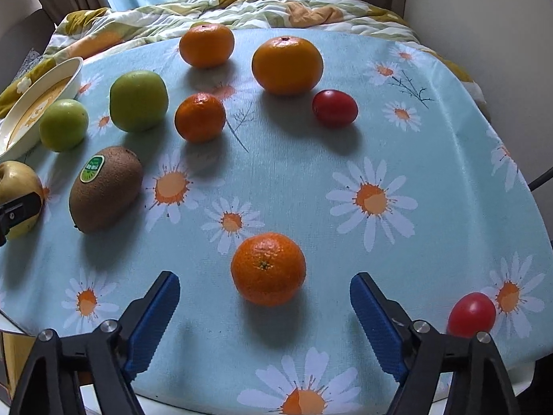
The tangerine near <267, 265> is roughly 3.4 cm across.
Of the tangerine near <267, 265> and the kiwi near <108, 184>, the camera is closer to the tangerine.
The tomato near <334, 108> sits 15.9 cm from the camera.
